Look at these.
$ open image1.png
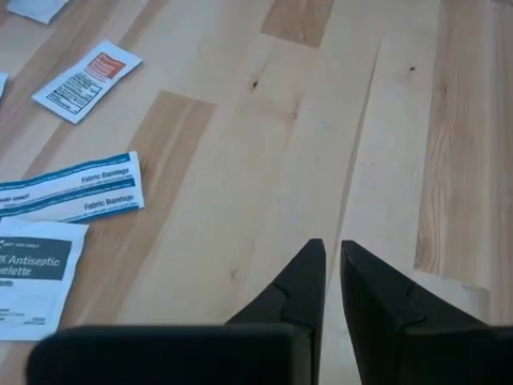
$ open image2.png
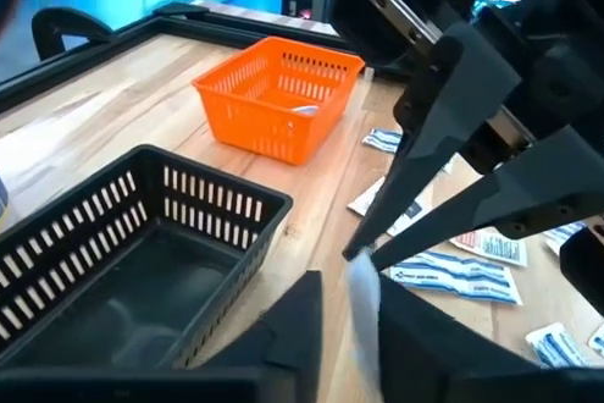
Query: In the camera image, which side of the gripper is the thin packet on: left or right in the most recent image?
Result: Right
